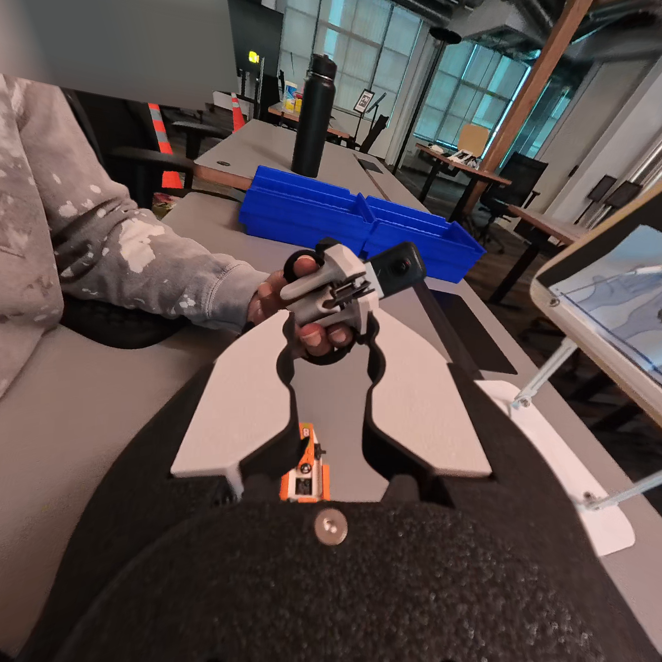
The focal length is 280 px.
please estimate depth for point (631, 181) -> About 3720mm.
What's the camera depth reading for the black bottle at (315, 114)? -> About 803mm.
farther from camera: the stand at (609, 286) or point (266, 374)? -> The stand at (609, 286).
